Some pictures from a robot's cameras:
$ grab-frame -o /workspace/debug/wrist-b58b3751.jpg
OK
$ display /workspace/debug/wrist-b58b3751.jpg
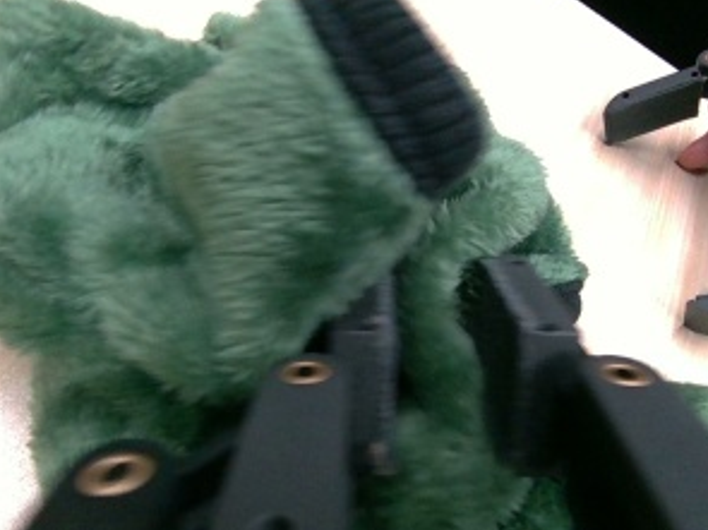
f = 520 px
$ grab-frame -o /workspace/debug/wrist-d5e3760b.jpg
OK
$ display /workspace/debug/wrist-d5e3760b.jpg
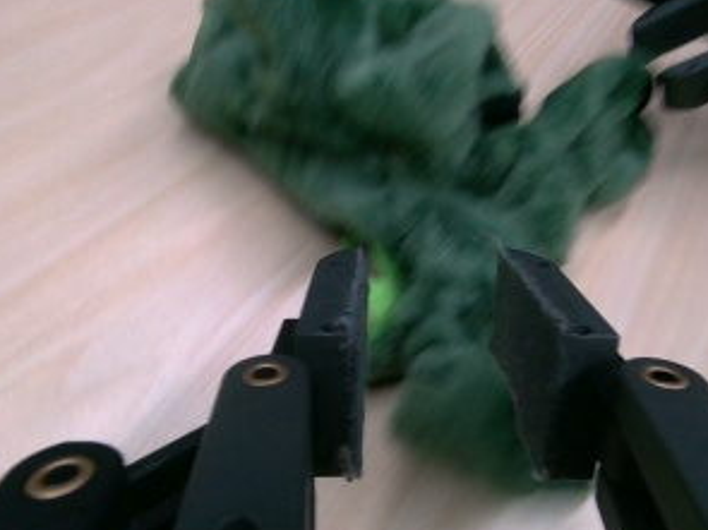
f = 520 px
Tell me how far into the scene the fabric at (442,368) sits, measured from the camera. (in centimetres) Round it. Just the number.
15
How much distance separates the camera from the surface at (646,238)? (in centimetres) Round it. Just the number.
24
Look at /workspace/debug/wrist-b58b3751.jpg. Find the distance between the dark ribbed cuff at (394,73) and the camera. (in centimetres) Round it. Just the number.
7
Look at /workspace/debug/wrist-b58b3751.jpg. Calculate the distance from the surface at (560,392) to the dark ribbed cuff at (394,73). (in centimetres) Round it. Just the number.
5
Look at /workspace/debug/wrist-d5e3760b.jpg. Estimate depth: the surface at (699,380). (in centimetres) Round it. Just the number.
7
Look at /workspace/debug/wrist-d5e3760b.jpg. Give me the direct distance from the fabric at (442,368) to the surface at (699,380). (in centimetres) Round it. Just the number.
9
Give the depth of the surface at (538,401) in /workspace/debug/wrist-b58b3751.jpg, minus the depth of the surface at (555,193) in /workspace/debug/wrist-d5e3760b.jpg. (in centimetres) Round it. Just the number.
-13
